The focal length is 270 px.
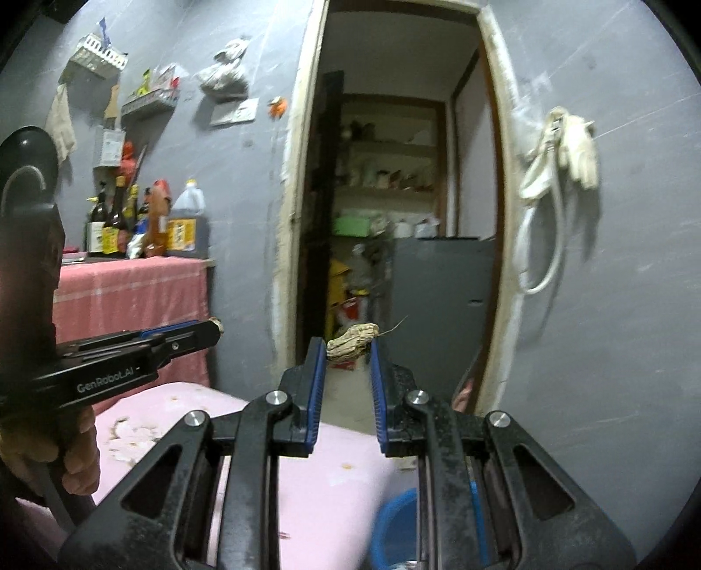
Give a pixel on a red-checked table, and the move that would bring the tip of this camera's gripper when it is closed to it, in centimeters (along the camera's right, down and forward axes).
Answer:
[131,298], offset (-43.7, 0.3, 28.9)

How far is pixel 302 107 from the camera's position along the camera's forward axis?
718 millimetres

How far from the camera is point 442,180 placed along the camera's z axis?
6.041 feet

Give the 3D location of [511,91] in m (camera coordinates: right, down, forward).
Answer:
(0.583, -0.662, 0.640)

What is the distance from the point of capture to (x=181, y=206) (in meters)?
0.693

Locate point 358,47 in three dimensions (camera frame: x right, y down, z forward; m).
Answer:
(0.079, -1.518, 1.279)

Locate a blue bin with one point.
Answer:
(394, 526)

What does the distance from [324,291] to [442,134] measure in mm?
1508

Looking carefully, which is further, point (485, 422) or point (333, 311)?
point (333, 311)

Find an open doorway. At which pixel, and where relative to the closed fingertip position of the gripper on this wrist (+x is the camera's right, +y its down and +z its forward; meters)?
(394, 219), offset (0.370, -0.488, 1.866)

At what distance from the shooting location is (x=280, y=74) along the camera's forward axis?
700 millimetres

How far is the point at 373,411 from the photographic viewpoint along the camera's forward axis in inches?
48.78

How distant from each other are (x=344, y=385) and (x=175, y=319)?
1.141 metres

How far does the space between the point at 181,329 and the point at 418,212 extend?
2.026 m

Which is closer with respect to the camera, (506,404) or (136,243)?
(136,243)

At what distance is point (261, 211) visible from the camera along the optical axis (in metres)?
0.756

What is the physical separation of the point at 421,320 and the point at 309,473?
0.912 meters

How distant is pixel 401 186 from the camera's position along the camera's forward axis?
1960 millimetres

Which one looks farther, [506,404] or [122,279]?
[506,404]

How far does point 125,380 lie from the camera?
0.083 metres
